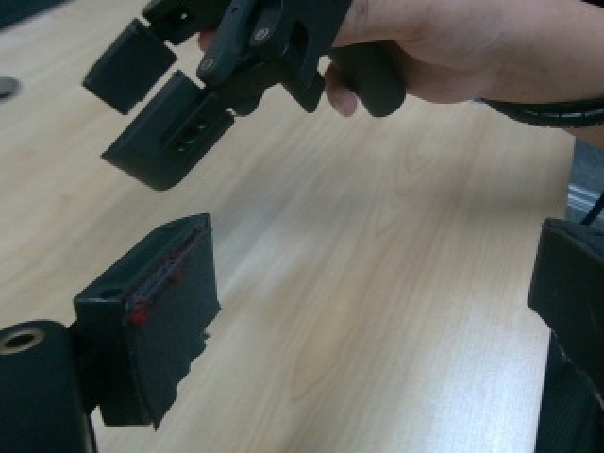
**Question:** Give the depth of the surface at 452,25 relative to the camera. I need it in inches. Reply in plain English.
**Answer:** The surface at 452,25 lies at roughly 6.8in from the camera.

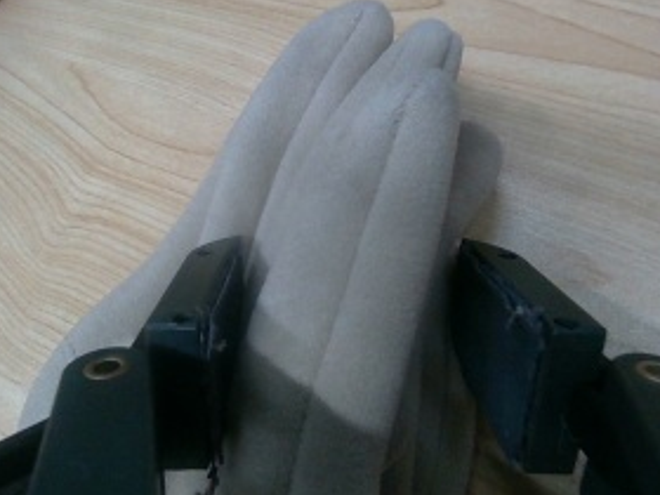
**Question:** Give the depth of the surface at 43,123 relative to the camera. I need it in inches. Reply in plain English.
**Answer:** The surface at 43,123 lies at roughly 7.1in from the camera.

